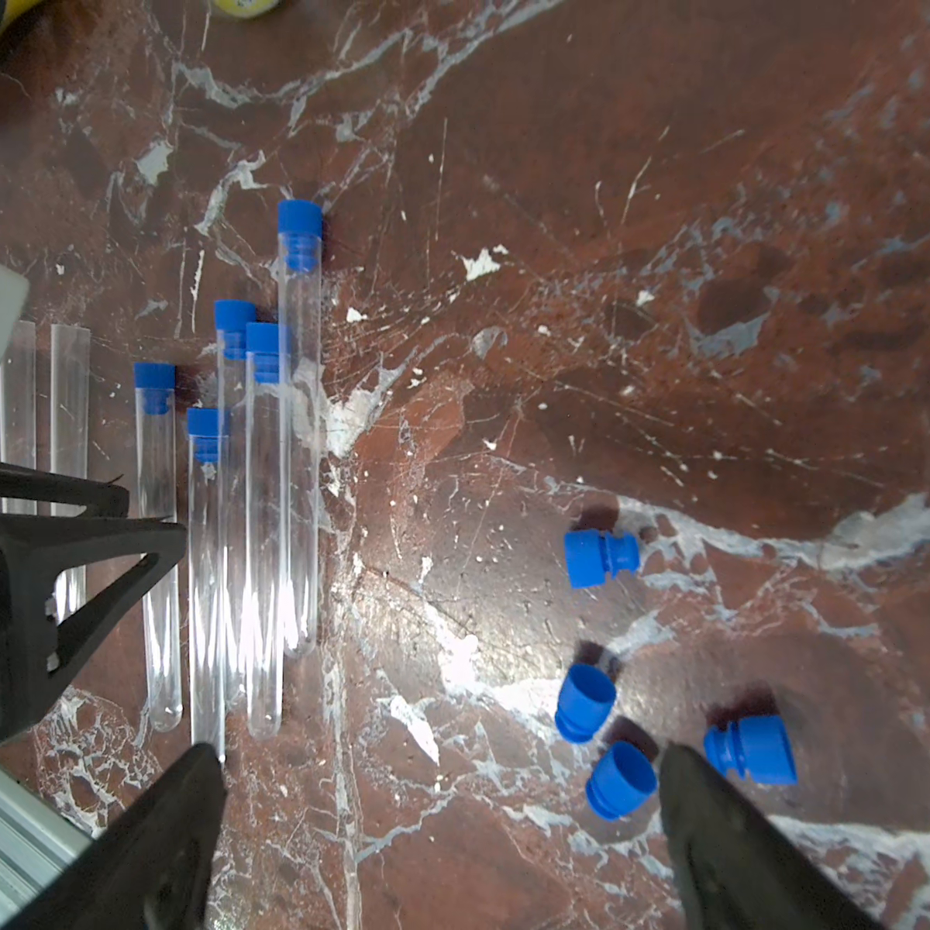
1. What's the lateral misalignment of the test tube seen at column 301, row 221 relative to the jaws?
That's 4.9cm to the left.
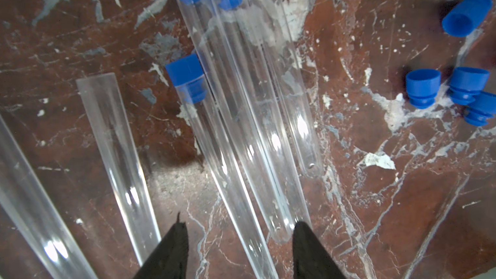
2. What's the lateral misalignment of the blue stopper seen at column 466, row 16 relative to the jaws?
That's 12.6cm to the right.
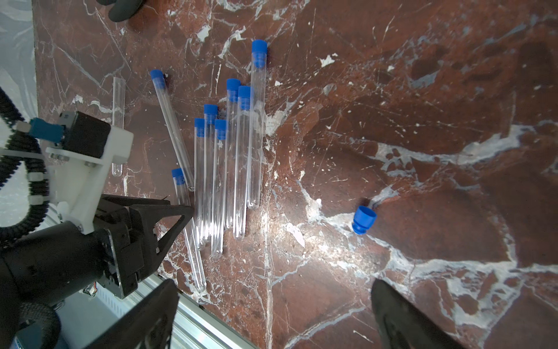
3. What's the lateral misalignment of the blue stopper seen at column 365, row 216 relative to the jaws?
That's 7.5cm to the right.
